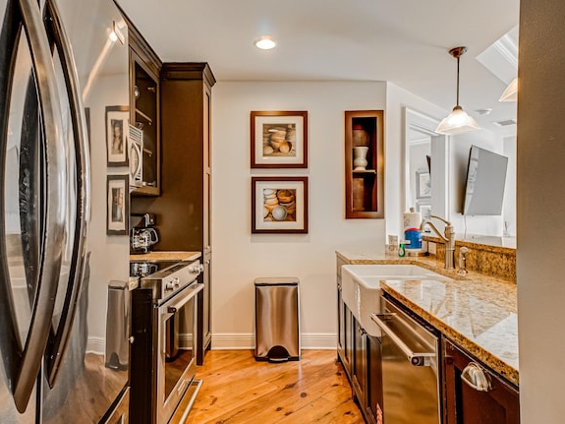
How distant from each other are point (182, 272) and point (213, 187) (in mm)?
1473

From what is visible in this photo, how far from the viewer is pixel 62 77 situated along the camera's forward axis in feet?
2.51

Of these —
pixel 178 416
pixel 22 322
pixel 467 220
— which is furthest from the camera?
pixel 467 220

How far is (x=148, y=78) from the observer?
3015 millimetres

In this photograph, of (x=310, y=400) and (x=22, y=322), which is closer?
(x=22, y=322)

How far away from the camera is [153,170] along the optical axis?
3.17 meters

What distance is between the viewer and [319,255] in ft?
12.1

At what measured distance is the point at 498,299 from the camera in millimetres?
1473

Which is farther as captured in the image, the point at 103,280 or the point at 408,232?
the point at 408,232

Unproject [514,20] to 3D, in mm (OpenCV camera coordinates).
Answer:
(1499, -1239, 2510)

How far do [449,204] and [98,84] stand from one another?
460 cm

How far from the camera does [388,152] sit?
12.1 ft

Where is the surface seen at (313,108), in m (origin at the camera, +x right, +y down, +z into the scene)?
(0.30, -0.99, 3.70)

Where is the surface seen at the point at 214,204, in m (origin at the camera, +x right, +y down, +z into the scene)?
(-0.64, -0.07, 3.66)

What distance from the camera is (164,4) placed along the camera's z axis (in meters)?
2.30

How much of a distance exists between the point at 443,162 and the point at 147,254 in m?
3.62

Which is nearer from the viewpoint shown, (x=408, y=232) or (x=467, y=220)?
(x=408, y=232)

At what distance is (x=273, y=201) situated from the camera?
3.67m

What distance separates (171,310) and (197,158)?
1562mm

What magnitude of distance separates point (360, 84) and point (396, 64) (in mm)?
473

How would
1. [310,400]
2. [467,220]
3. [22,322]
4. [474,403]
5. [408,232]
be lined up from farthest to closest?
[467,220] > [408,232] > [310,400] > [474,403] > [22,322]

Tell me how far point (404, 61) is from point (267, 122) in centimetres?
130

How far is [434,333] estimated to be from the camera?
1.21 m
